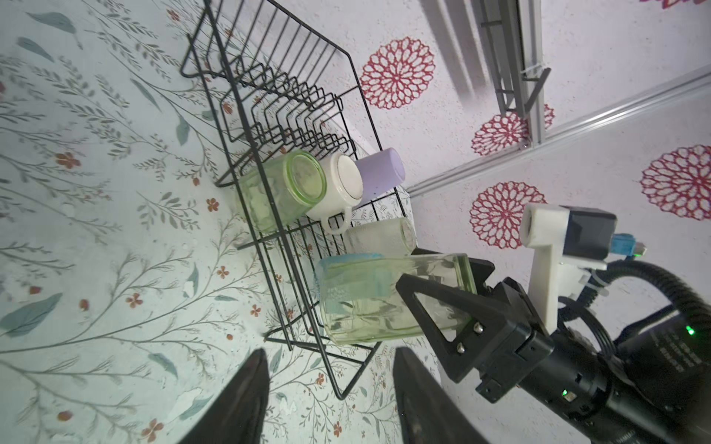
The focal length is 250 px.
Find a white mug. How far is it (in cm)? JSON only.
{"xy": [344, 182], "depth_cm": 36.0}
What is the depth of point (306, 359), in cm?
35.7
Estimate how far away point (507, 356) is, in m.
0.17
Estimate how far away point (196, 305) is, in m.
0.27
